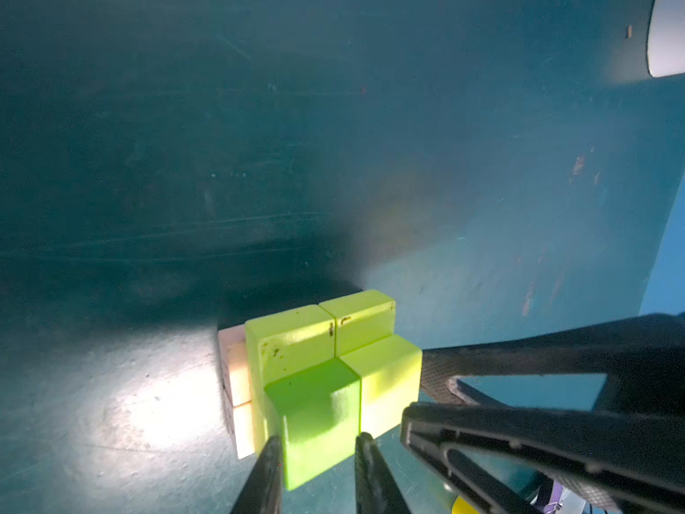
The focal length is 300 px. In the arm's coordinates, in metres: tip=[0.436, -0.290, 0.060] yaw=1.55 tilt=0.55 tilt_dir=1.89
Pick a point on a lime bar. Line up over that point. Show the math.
Lime bar: at (364, 312)
Where the gripper would land: (310, 433)
Error right in the image ≈ 0.033 m
Error up in the image ≈ 0.027 m
Image right, in the arm's axes = (cos(yaw), sin(yaw)) = (cos(1.55), sin(1.55)) = (0.021, 1.000)
Image up, in the arm's axes = (-sin(yaw), cos(yaw)) = (-1.000, 0.021)
Move = error right · image right + error up · image up = 0.033 · (0.021, 1.000) + 0.027 · (-1.000, 0.021) = (-0.026, 0.034) m
Target = tip + move = (0.436, -0.290) + (-0.026, 0.034) = (0.410, -0.256) m
Length of the move = √((-0.026)² + 0.034²) = 0.043 m
Lined up already (within 0.02 m)? 0.043 ≥ 0.02, so no
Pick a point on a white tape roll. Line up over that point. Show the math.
White tape roll: at (676, 35)
Where the gripper would land: (310, 433)
Error right in the image ≈ 0.314 m
Error up in the image ≈ 0.167 m
Image right, in the arm's axes = (cos(yaw), sin(yaw)) = (cos(1.55), sin(1.55)) = (0.021, 1.000)
Image up, in the arm's axes = (-sin(yaw), cos(yaw)) = (-1.000, 0.021)
Move = error right · image right + error up · image up = 0.314 · (0.021, 1.000) + 0.167 · (-1.000, 0.021) = (-0.160, 0.318) m
Target = tip + move = (0.436, -0.290) + (-0.160, 0.318) = (0.276, 0.028) m
Length of the move = √((-0.160)² + 0.318²) = 0.356 m
Lined up already (within 0.02 m)? 0.356 ≥ 0.02, so no
